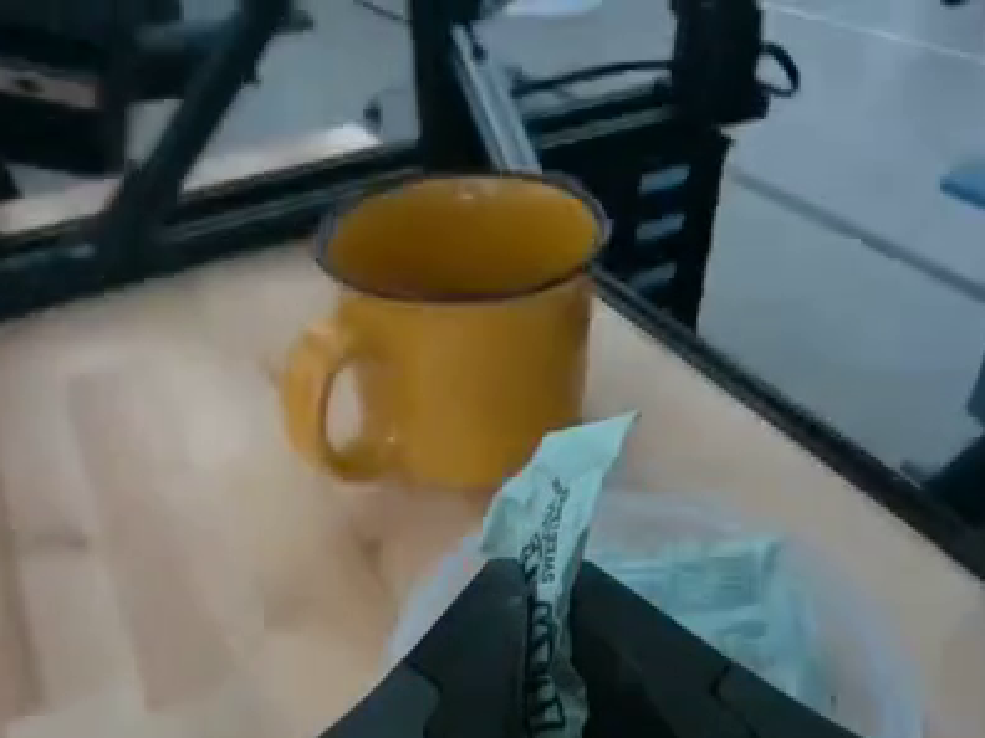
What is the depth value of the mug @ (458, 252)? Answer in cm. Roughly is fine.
35 centimetres.
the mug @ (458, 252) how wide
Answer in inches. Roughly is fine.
4 inches.
